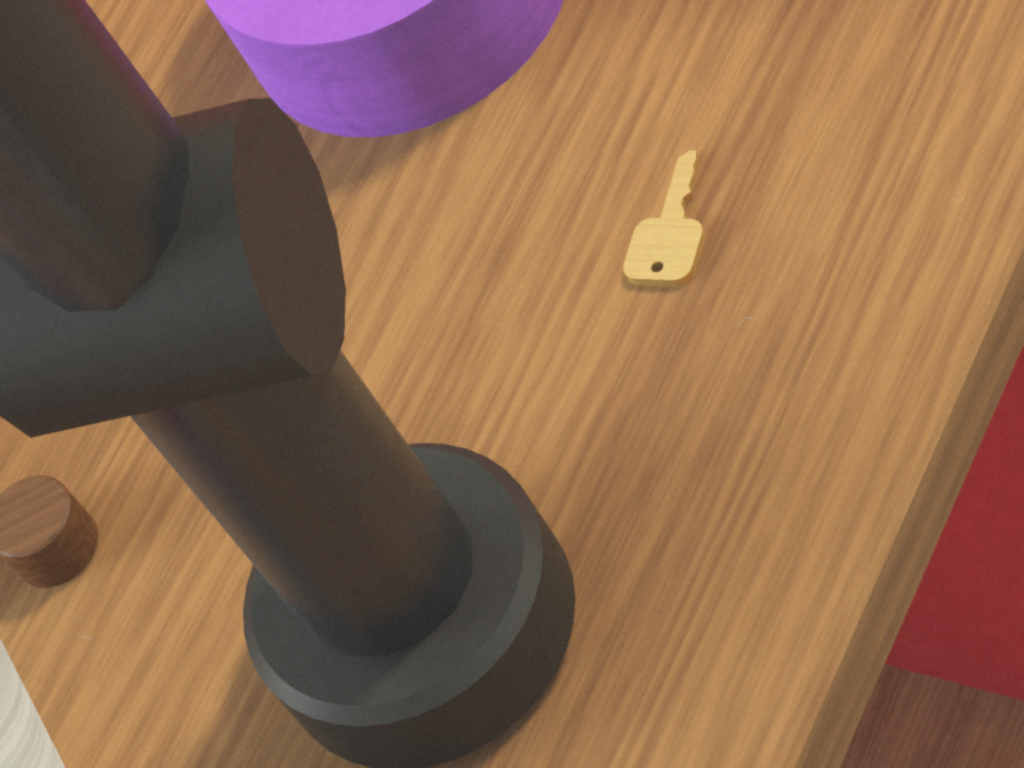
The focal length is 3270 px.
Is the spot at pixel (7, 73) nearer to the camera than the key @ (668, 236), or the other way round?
The spot at pixel (7, 73).
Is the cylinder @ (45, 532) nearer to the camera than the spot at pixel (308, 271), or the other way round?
The spot at pixel (308, 271).
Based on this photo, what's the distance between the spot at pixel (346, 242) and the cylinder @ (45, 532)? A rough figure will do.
5 in.
